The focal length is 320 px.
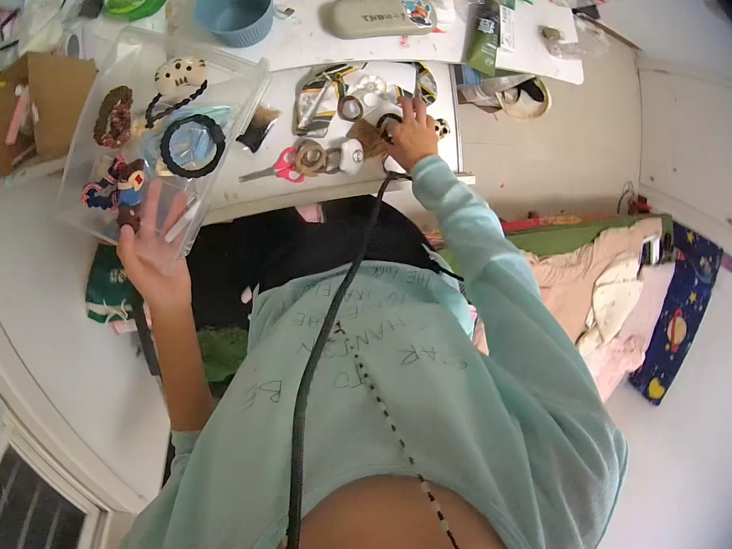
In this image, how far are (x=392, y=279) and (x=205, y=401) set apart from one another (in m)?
0.278

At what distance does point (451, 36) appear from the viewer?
0.413 meters

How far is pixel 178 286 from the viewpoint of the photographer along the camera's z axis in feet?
0.963

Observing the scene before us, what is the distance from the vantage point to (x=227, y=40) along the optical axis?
0.342m

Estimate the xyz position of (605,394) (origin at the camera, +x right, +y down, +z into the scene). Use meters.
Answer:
(1.400, 0.626, 1.361)

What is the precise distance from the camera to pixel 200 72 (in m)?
0.225

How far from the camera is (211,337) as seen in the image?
30.94 inches

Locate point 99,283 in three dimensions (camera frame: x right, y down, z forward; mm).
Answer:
(-812, 13, 737)

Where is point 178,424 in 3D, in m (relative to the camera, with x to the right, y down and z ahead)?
(-0.215, 0.174, 0.299)

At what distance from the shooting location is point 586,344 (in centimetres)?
125.6

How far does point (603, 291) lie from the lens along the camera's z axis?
1113 mm

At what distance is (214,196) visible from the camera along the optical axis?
1.675 ft

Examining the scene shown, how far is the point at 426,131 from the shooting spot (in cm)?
44.6

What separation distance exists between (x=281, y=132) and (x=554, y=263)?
0.982 m
